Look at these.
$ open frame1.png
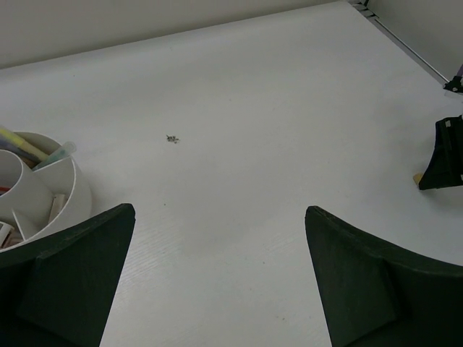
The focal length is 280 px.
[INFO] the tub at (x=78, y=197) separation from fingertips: 24.4 centimeters
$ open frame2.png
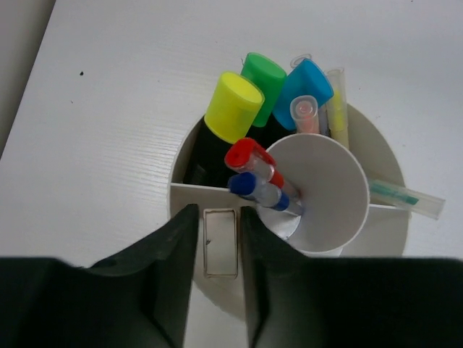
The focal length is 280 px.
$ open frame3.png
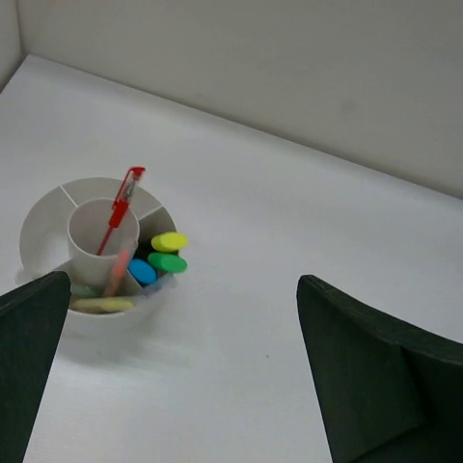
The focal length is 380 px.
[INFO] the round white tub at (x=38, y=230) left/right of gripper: left
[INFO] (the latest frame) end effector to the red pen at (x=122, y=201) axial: 15.5 centimeters
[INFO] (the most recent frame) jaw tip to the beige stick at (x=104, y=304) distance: 19.9 centimeters
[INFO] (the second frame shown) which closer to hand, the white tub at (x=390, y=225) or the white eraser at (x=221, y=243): the white eraser
